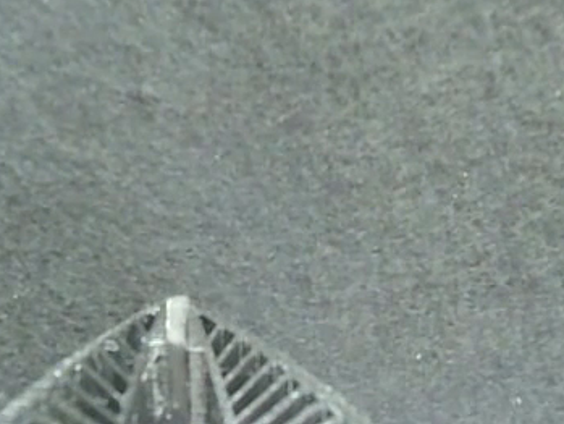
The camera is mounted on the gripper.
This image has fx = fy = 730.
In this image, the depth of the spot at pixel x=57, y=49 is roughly 0.155 meters.
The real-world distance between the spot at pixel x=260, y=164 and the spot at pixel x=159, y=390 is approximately 0.061 meters.
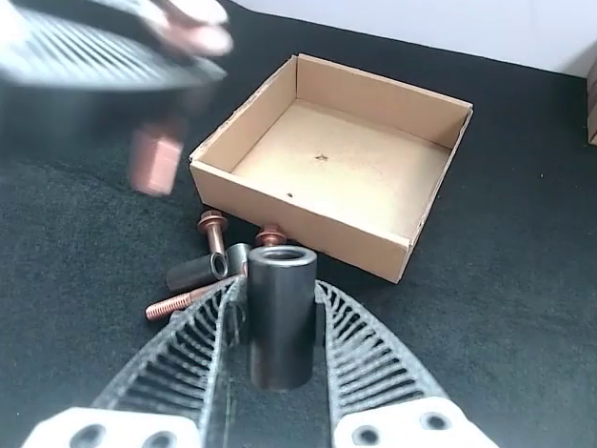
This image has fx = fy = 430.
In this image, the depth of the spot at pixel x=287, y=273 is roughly 0.112 meters.
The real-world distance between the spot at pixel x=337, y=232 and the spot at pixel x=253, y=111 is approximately 0.133 meters.
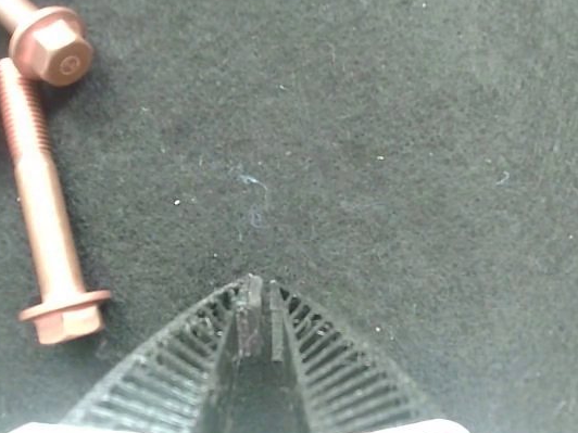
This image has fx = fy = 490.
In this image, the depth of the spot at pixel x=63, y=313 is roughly 0.122 meters.
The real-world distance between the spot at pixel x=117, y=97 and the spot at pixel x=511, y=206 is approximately 0.112 meters.
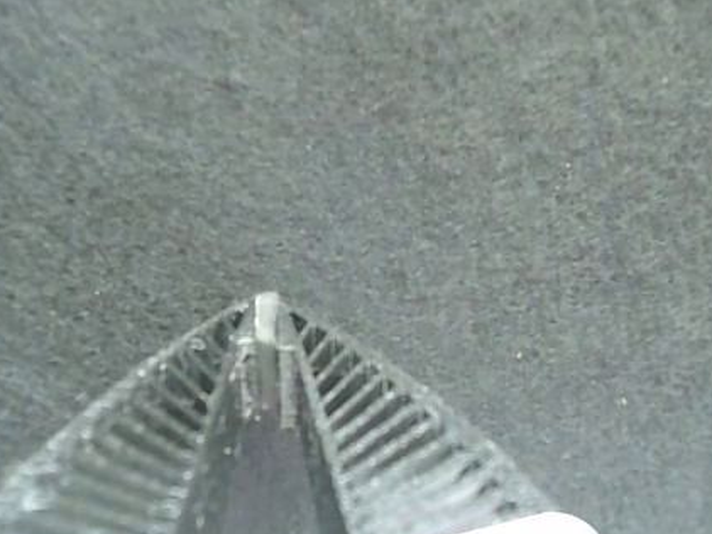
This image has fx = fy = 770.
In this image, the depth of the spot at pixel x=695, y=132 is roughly 0.158 meters.
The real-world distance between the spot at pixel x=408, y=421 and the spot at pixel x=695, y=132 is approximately 0.101 meters.
